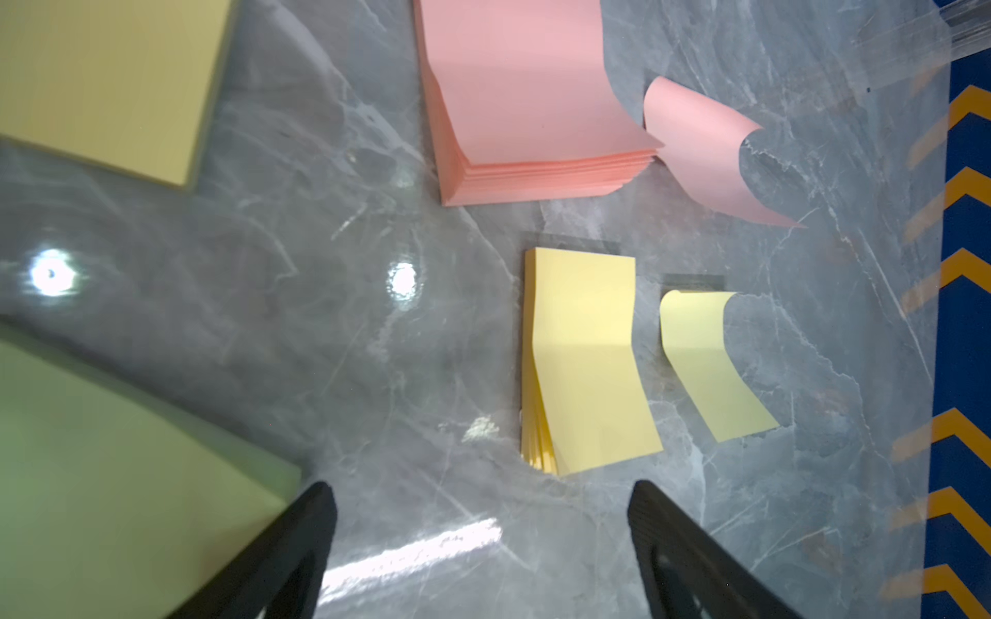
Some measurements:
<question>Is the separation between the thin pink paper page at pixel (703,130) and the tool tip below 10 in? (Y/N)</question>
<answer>Y</answer>
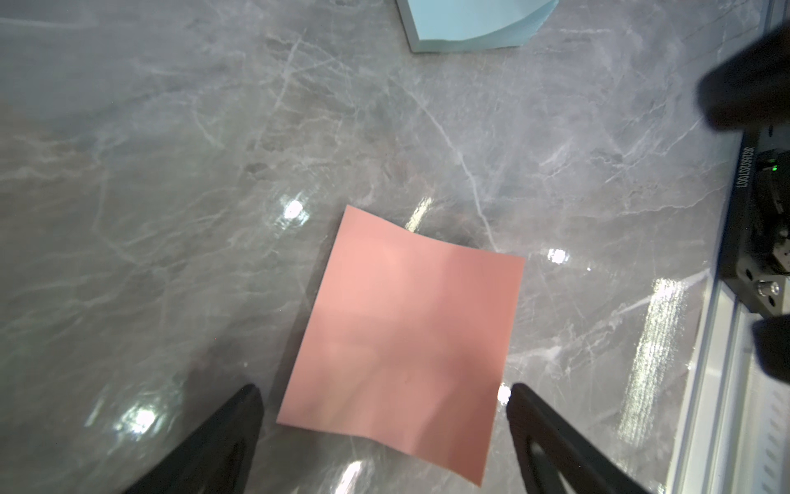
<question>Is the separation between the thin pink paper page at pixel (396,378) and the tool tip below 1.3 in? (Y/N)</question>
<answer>Y</answer>
